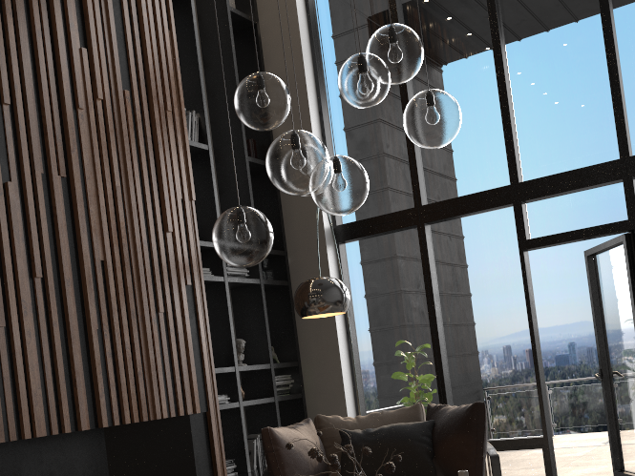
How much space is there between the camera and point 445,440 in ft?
16.8

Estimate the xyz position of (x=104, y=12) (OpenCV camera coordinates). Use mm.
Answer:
(-1476, -1540, 6078)

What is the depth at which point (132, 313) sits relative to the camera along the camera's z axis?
222 inches

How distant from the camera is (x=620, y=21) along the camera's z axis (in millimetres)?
6667

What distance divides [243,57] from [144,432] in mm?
3853

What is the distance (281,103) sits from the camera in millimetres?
3551

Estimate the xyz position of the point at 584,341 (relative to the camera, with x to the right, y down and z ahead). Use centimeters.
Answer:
(758, 292, 2354)

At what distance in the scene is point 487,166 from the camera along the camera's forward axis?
23.3ft

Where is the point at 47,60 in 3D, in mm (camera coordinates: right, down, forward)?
(-1713, -1109, 5514)

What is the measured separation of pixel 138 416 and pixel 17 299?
1177 millimetres

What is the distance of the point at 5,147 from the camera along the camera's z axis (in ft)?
16.7

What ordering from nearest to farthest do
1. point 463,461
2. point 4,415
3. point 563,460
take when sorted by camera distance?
point 4,415 < point 463,461 < point 563,460

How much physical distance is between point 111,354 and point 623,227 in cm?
387

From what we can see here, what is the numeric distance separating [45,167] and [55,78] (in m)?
0.63

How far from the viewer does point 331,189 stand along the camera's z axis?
331 cm

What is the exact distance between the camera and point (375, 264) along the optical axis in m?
7.58

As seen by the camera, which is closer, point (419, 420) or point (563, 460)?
point (419, 420)

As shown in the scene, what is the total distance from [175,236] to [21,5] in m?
1.79

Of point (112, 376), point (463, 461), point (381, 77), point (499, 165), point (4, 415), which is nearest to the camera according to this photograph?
point (381, 77)

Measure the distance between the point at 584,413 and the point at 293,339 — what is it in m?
5.23

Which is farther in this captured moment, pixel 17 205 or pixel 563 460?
pixel 563 460

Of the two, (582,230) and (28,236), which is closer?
(28,236)

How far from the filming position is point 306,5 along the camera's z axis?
8.06m
